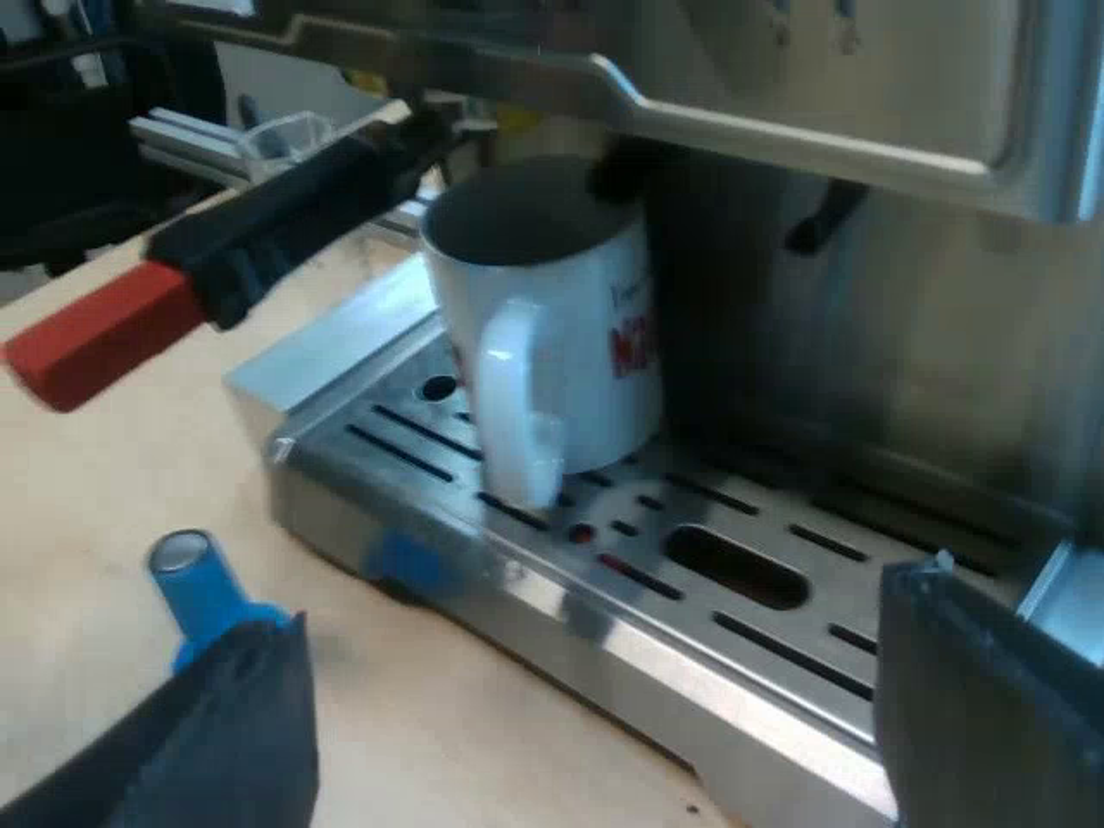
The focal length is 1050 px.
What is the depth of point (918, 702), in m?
0.102
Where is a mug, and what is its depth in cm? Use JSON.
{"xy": [552, 328], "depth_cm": 36.0}
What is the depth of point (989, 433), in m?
0.352
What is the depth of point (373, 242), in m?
0.696
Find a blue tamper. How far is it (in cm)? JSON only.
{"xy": [199, 595], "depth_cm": 38.5}
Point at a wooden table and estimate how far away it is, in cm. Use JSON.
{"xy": [104, 501], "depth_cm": 52.8}
